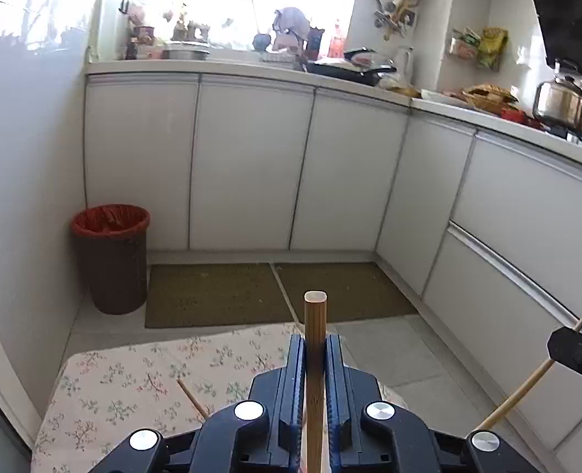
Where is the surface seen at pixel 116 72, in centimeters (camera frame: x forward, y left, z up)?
(90.3, 57.6, 54.1)

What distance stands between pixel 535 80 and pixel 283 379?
66.89 inches

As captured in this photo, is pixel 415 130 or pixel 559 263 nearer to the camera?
pixel 559 263

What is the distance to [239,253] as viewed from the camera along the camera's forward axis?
1.363m

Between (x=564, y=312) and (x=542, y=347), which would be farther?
(x=542, y=347)

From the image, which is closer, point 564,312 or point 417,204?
point 564,312

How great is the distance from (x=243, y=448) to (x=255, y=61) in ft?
5.539

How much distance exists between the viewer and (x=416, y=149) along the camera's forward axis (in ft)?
3.984

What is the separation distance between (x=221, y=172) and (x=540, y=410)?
4.100 feet

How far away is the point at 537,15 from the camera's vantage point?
880 mm

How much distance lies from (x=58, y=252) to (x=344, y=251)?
1.137m

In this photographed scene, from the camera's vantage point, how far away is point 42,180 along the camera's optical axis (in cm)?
69.5

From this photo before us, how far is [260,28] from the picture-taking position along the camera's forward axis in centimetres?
151.2

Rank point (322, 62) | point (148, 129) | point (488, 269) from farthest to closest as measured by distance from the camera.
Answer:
1. point (322, 62)
2. point (148, 129)
3. point (488, 269)

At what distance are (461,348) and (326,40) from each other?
1585mm

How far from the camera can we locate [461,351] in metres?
0.992

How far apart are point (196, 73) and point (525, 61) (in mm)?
1452

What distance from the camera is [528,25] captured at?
1094 mm

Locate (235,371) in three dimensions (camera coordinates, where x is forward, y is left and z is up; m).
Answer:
(0.545, 0.099, -0.230)

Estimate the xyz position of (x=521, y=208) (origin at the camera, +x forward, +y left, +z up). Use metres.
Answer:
(0.751, -0.610, 0.086)

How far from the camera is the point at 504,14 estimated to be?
3.994 feet

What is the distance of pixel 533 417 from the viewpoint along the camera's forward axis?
24.86 inches

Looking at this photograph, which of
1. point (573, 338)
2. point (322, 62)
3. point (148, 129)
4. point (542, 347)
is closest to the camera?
point (573, 338)
